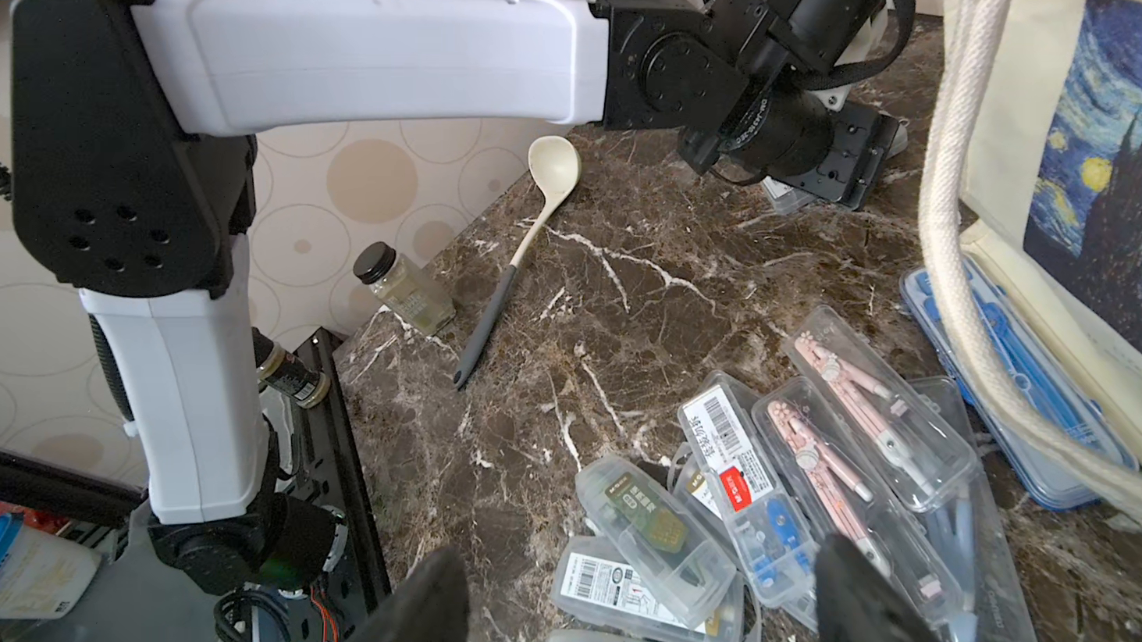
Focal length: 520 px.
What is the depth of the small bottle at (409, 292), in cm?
52.0
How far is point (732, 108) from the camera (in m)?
0.282
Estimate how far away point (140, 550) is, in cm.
58.5
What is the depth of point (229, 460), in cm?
32.5
